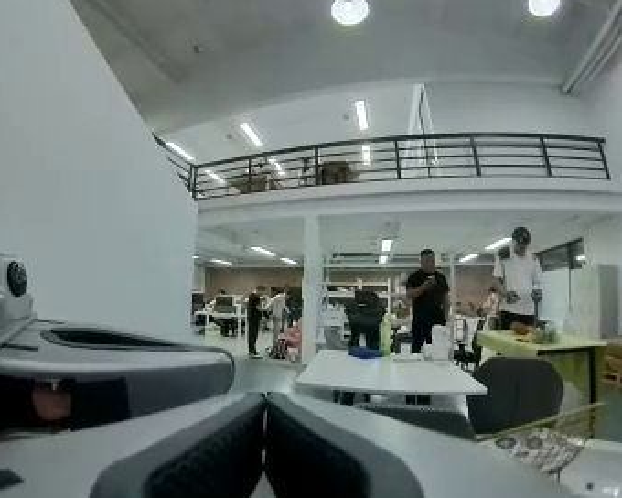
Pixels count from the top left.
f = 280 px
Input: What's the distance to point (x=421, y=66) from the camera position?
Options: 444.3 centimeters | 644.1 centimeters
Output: 444.3 centimeters
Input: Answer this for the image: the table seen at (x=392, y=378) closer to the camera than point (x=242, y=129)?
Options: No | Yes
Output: Yes
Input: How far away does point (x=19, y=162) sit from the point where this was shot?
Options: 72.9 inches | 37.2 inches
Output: 37.2 inches
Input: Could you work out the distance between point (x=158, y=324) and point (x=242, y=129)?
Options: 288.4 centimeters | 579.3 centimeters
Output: 579.3 centimeters
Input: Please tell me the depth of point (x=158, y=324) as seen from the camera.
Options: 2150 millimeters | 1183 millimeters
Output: 2150 millimeters
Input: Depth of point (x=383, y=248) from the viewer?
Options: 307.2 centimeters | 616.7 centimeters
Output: 616.7 centimeters
